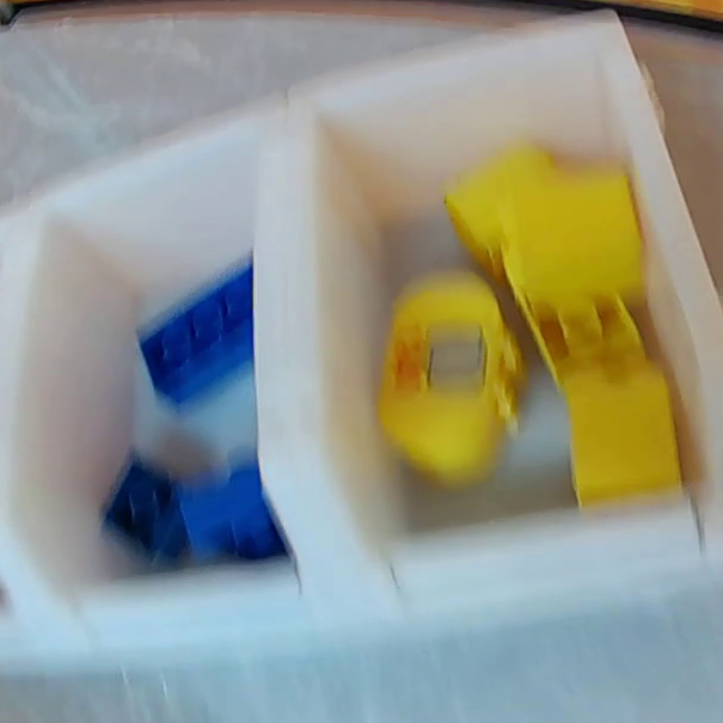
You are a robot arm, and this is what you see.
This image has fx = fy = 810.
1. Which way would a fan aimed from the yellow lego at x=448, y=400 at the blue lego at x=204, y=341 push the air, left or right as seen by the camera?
left
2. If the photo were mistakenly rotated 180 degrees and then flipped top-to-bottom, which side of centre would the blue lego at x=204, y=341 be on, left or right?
right
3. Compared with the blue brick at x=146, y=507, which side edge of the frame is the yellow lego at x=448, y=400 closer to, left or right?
right
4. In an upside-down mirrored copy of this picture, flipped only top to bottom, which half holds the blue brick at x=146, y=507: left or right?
left
